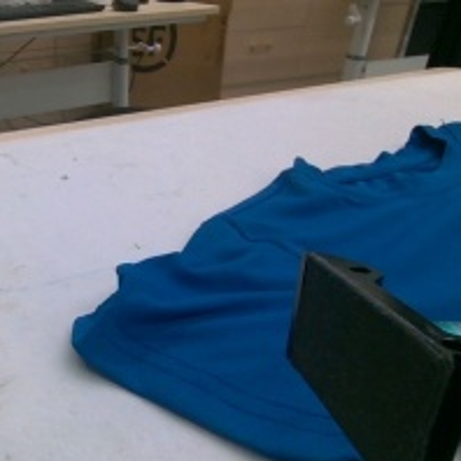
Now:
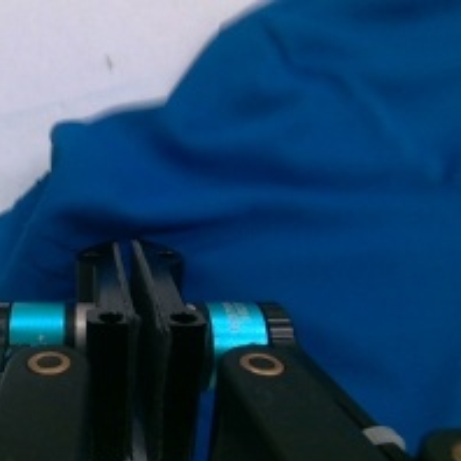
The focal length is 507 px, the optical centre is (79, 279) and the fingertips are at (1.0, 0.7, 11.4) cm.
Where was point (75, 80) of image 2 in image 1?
[118, 255]
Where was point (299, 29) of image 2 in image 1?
[249, 221]
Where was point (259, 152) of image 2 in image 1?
[239, 279]
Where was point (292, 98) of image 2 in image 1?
[252, 251]
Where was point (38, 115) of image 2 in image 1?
[98, 273]
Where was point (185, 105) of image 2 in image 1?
[189, 259]
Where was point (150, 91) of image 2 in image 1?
[169, 250]
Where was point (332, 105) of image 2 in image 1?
[278, 256]
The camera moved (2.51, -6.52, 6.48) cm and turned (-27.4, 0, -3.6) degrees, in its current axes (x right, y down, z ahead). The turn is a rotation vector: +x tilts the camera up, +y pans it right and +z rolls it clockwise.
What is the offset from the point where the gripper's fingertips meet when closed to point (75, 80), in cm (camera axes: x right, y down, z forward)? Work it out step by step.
In image 1: (118, 255)
Lens distortion: small
With the camera's turn undone = (118, 255) rotated by (27.4, 0, 3.6) degrees = (134, -12)
Parallax in y = -12 - 80 = -92 px
Pixels from centre = -12 - 279 = -291 px
Depth = (focal length × move down - pixels from centre × move ahead) / parallax = (507 × (-6.52) - (-291) × 6.48) / (-92) = (-3305.64 - (-1885.68)) / (-92) = -1419.96 / (-92) = 15.4 cm
Right of the camera = (x - centre x) × depth / focal length = (75 - 79) × 15.4 / 507 = -0.1 cm
Down from the camera = (y - centre y) × depth / focal length = (80 - 279) × 15.4 / 507 = -6.0 cm
From the fingertips = (right, down, depth) - fingertips = (-0.1, -6.0, 15.4) - (1.0, 0.7, 11.4) = (-1.1, -6.7, 4.0) cm
Would closing now pinch that exact spot? no
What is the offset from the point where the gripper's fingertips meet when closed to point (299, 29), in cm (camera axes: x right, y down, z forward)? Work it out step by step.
In image 1: (249, 221)
Lens distortion: small
With the camera's turn undone = (249, 221) rotated by (27.4, 0, 3.6) degrees = (294, -47)
Parallax in y = -47 - 29 = -76 px
Pixels from centre = -47 - 279 = -326 px
Depth = (focal length × move down - pixels from centre × move ahead) / parallax = (507 × (-6.52) - (-326) × 6.48) / (-76) = (-3305.64 - (-2112.48)) / (-76) = -1193.16 / (-76) = 15.7 cm
Right of the camera = (x - centre x) × depth / focal length = (299 - 79) × 15.7 / 507 = 6.8 cm
Down from the camera = (y - centre y) × depth / focal length = (29 - 279) × 15.7 / 507 = -7.7 cm
From the fingertips = (right, down, depth) - fingertips = (6.8, -7.7, 15.7) - (1.0, 0.7, 11.4) = (5.8, -8.4, 4.3) cm
Would closing now pinch that exact spot? no
